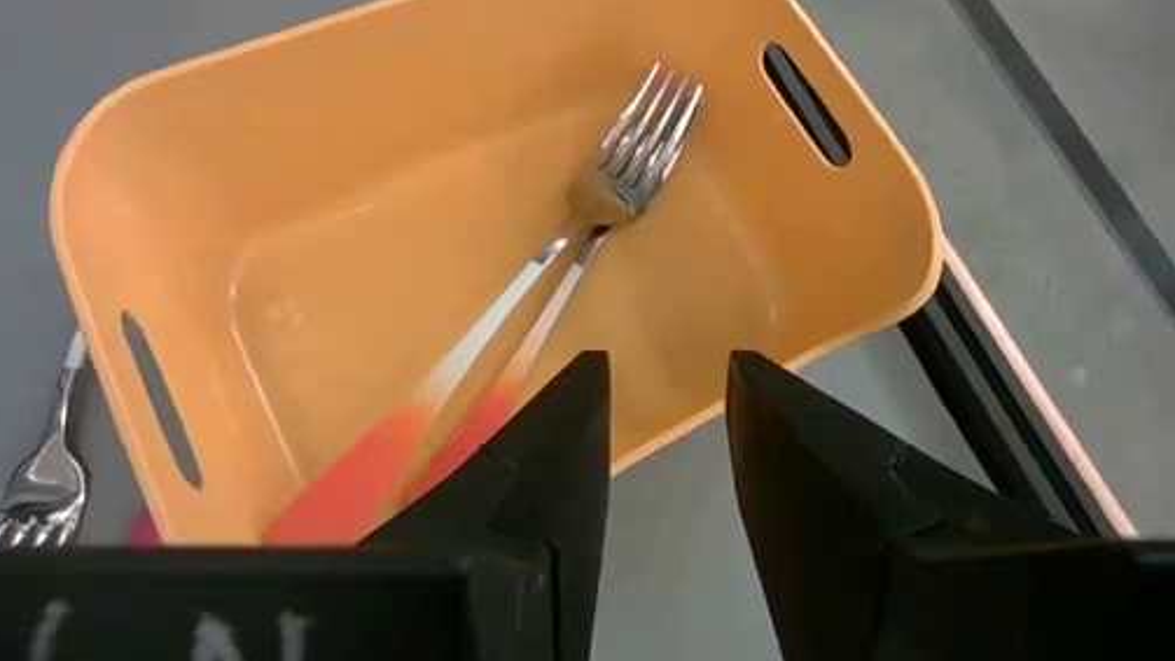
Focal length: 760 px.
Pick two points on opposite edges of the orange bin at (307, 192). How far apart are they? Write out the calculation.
Physical span: about 20.8 cm
Edges: (96, 365), (875, 111)
Span in the image = sqrt((875 - 96)^2 + (365 - 111)^2) = 819 px
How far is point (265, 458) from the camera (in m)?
0.22
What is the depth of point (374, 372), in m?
0.24
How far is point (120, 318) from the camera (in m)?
0.17
